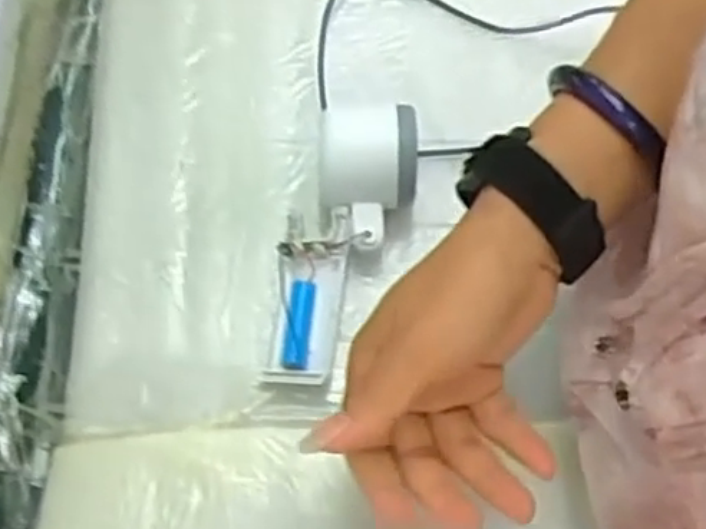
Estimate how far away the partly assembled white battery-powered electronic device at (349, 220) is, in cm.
53.6
